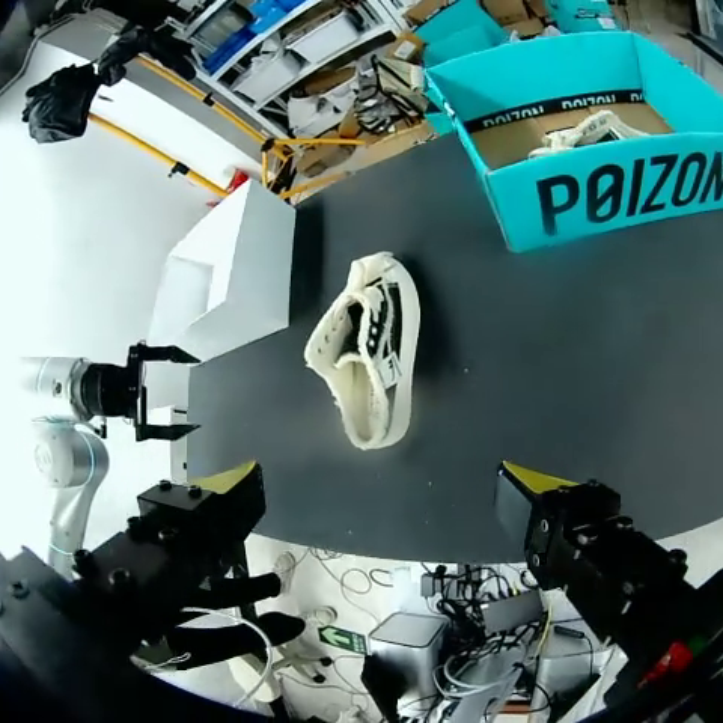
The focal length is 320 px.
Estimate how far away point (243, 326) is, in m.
0.530
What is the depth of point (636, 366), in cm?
27.2
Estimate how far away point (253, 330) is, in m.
0.554
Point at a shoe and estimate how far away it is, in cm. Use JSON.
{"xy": [374, 345], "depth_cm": 35.0}
